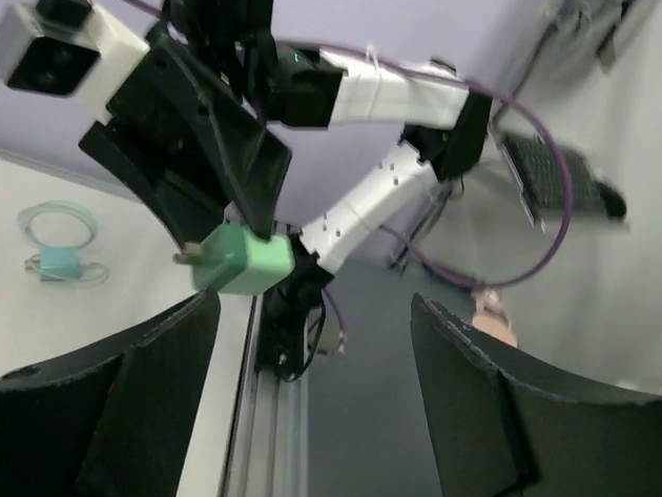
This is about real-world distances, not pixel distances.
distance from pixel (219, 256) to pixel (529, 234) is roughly 100.3 centimeters
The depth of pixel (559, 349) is 133.9 centimeters.
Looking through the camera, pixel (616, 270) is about 115.5 centimeters away.
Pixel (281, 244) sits 23.5 centimeters from the camera.
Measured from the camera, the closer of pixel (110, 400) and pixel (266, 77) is pixel (110, 400).
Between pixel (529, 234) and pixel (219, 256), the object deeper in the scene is pixel (529, 234).
